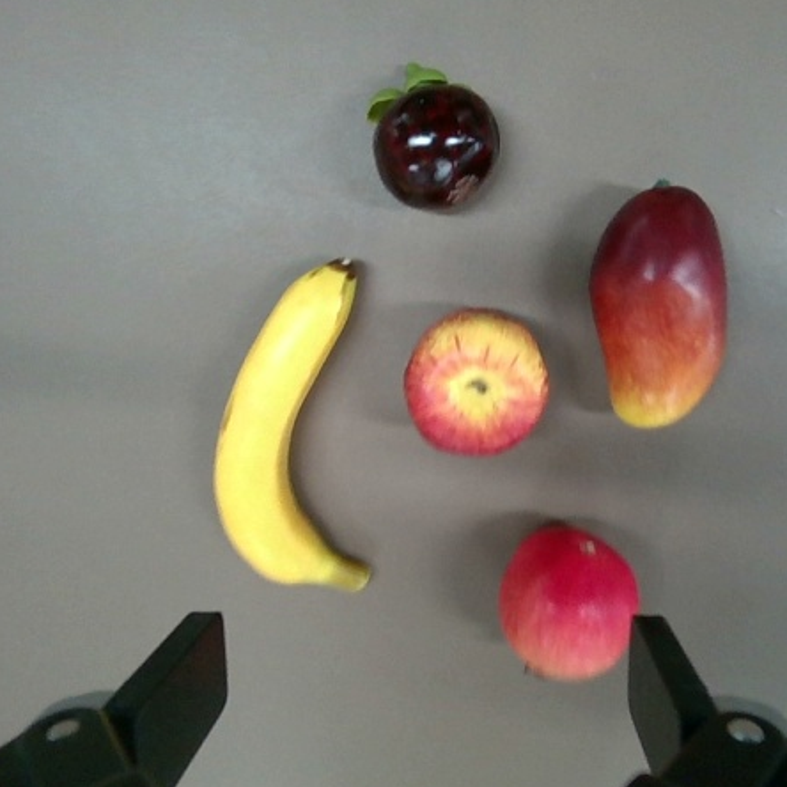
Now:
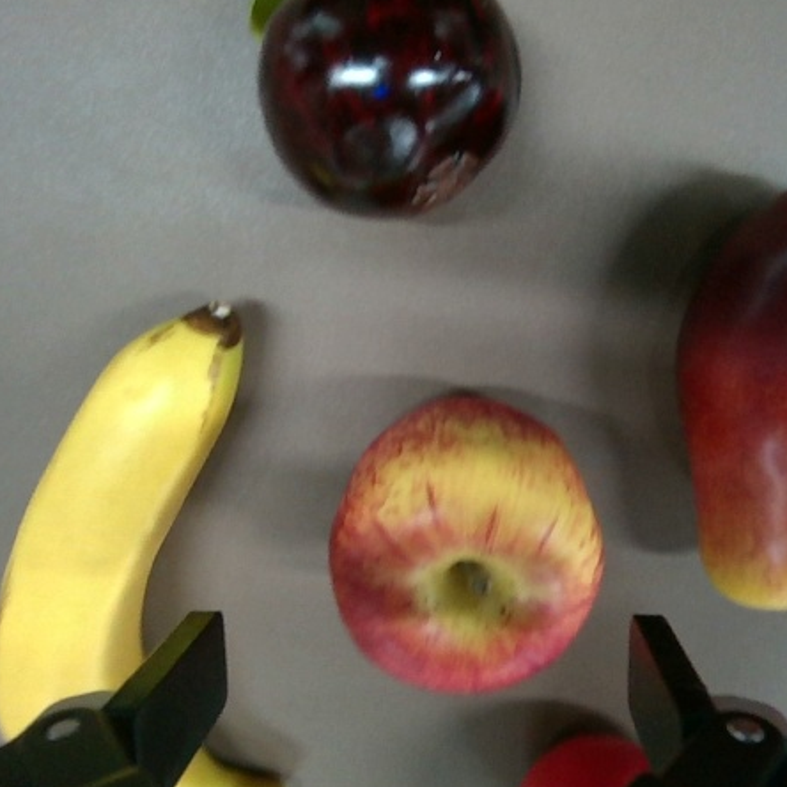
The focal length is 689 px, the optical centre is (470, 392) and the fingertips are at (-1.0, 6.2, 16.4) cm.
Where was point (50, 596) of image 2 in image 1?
[253, 413]
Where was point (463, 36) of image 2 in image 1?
[470, 121]
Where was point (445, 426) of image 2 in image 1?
[464, 314]
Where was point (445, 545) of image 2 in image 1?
[464, 365]
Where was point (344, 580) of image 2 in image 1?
[412, 388]
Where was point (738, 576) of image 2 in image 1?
[626, 403]
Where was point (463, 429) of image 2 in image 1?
[473, 315]
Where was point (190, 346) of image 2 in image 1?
[331, 278]
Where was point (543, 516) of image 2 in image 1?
[512, 350]
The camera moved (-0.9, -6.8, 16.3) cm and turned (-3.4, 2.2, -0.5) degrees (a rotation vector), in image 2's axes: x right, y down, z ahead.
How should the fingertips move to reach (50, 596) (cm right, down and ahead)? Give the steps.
In image 1: (253, 413)
Lens distortion: small
Corrected for the turn = (253, 413) rotated by (3.4, -2.2, 0.5) degrees = (224, 370)
Disparity in y = 370 - 596 = -226 px
Pixels from centre = 370 - 392 = -22 px
Depth = (focal length * move down - pixels from centre * move ahead) / disparity = (689 * (-6.8) - (-22) * 16.3) / (-226) = (-4685.2 - (-358.6)) / (-226) = -4326.6 / (-226) = 19.1 cm
Right of the camera = (x - centre x) * depth / focal length = (50 - 470) * 19.1 / 689 = -11.6 cm
Down from the camera = (y - centre y) * depth / focal length = (596 - 392) * 19.1 / 689 = 5.7 cm
Offset = (right, down, depth) - fingertips = (-11.6, 5.7, 19.1) - (-1.0, 6.2, 16.4) = (-10.6, -0.5, 2.7) cm
Would closing now pinch that exact spot? no
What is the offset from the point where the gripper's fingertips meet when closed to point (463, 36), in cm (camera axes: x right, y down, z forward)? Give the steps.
In image 1: (470, 121)
Lens distortion: small
Corrected for the turn = (470, 121) rotated by (3.4, -2.2, 0.5) degrees = (446, 72)
Disparity in y = 72 - 36 = 36 px
Pixels from centre = 72 - 392 = -320 px
Depth = (focal length * move down - pixels from centre * move ahead) / disparity = (689 * (-6.8) - (-320) * 16.3) / 36 = (-4685.2 - (-5216)) / 36 = 530.8 / 36 = 14.7 cm
Right of the camera = (x - centre x) * depth / focal length = (463 - 470) * 14.7 / 689 = -0.1 cm
Down from the camera = (y - centre y) * depth / focal length = (36 - 392) * 14.7 / 689 = -7.6 cm
Offset = (right, down, depth) - fingertips = (-0.1, -7.6, 14.7) - (-1.0, 6.2, 16.4) = (0.9, -13.8, -1.7) cm
Would closing now pinch that exact spot? no
